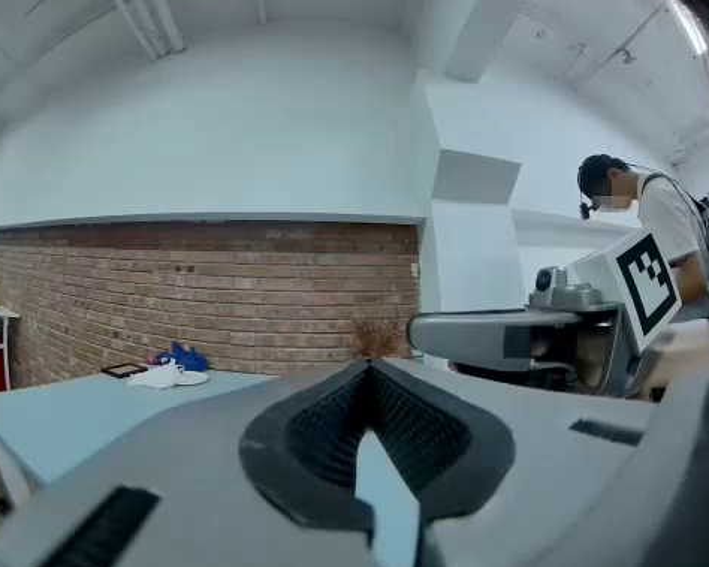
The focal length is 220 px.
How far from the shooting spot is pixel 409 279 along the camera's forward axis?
1.03 meters

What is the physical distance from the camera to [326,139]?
914mm

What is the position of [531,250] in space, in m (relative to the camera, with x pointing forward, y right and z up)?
(1.080, 1.015, 0.161)

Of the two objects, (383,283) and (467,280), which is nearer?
(467,280)

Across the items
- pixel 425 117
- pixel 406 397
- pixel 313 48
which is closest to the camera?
pixel 406 397

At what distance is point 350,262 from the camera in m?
1.01

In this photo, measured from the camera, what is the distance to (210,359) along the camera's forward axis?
0.91 metres

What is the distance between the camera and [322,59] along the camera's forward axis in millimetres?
974

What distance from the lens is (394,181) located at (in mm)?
923

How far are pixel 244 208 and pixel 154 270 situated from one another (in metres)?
0.59

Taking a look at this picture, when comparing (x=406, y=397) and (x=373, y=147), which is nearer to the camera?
(x=406, y=397)

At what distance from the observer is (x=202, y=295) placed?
0.93m

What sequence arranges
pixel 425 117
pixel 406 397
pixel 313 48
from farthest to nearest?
1. pixel 313 48
2. pixel 425 117
3. pixel 406 397

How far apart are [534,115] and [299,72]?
160.0 cm

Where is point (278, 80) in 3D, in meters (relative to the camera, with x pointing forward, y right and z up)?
(0.933, -0.444, 1.123)

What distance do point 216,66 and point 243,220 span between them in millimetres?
1121

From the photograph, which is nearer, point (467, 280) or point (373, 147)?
point (467, 280)

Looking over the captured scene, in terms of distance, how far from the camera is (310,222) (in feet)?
3.31

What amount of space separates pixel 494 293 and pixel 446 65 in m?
1.11

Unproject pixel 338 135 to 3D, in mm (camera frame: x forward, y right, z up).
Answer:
(922, -80, 693)

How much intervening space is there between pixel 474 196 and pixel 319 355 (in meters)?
0.97

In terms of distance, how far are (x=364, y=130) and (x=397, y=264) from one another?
0.67m

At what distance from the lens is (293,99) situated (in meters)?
0.92
